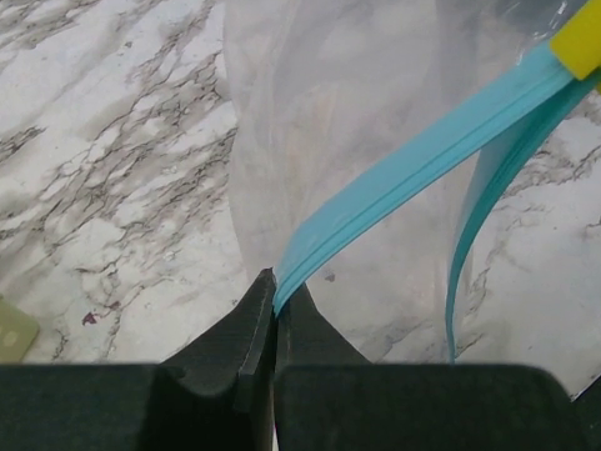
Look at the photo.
Please estimate how far the surface at (426,282) lies from the surface at (56,270). Answer in a sentence. Answer: The surface at (56,270) lies at a distance from the surface at (426,282) of about 0.241 m.
Give the depth of the surface at (585,80) relative to the camera. Answer in a sentence. Answer: From the viewpoint of this photo, the surface at (585,80) is 0.073 m away.
Work out how far the surface at (24,284) is from the camera's viewpoint. Answer in a sentence. Answer: From the lens, the surface at (24,284) is about 0.323 m away.
